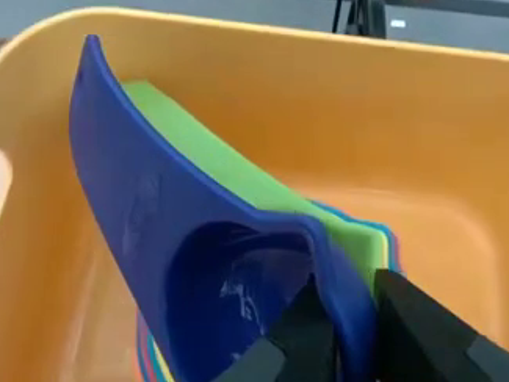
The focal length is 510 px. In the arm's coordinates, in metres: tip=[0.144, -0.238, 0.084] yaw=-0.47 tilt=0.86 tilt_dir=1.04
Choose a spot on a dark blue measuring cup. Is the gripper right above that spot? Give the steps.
Dark blue measuring cup: at (216, 257)
Going straight down, the gripper lands at: (306, 375)
Gap right in the image: about -0.028 m
Gap up in the image: about 0.007 m
Image right, in the arm's axes = (cos(yaw), sin(yaw)) = (cos(-0.47), sin(-0.47)) = (0.892, -0.453)
Image up, in the arm's axes = (-sin(yaw), cos(yaw)) = (0.453, 0.892)
Move = gap right * image right + gap up * image up = -0.028 * (0.892, -0.453) + 0.007 * (0.453, 0.892) = (-0.022, 0.019) m
Goal = tip + move = (0.144, -0.238) + (-0.022, 0.019) = (0.122, -0.219) m
Length of the move = sqrt((-0.022)^2 + 0.019^2) = 0.029 m
Lined up (within 0.02 m)? 0.029 >= 0.02, so no
